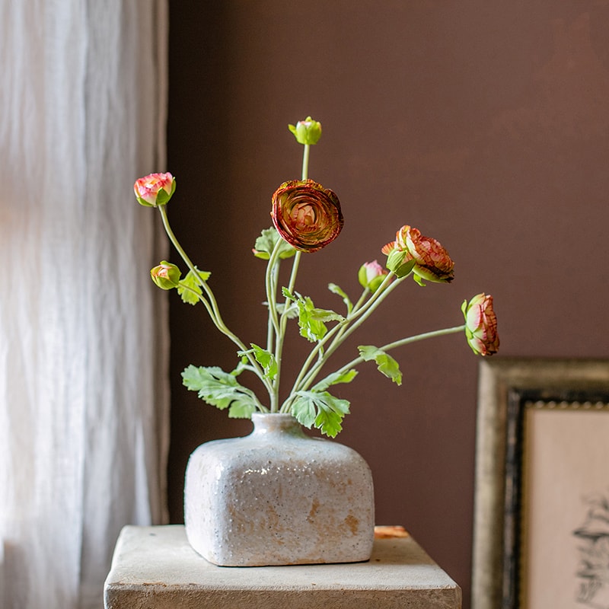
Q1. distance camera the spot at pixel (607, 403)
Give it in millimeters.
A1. About 1330 mm.

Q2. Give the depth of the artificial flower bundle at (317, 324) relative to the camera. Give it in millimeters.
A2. About 1032 mm.

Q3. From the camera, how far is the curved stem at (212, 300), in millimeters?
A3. About 1066 mm.

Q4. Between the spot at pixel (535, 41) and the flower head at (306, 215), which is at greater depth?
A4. The spot at pixel (535, 41).

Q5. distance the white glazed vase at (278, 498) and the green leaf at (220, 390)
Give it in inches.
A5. About 4.9 in.

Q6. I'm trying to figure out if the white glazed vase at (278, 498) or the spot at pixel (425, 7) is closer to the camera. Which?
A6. The white glazed vase at (278, 498).

